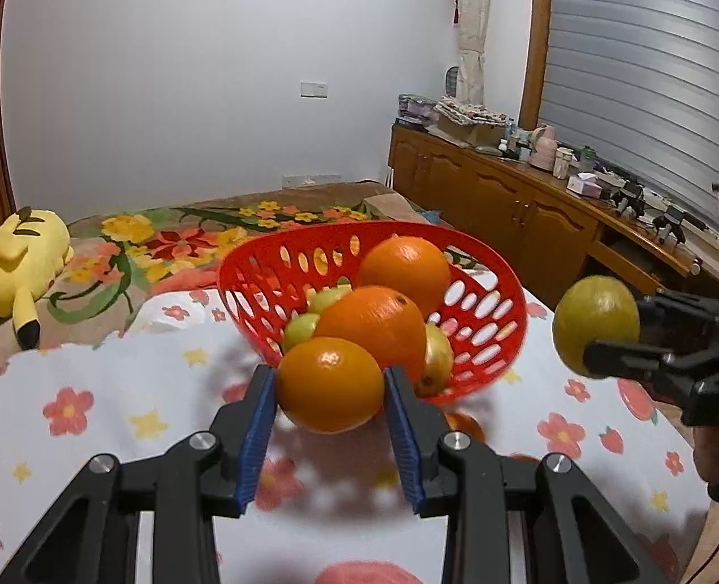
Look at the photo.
The distance from the camera to the spot at pixel (336, 366) is 0.10 meters.
The depth of the spot at pixel (455, 129) is 1.68 meters.
Looking through the camera, the spot at pixel (354, 380) is about 0.10 meters away.
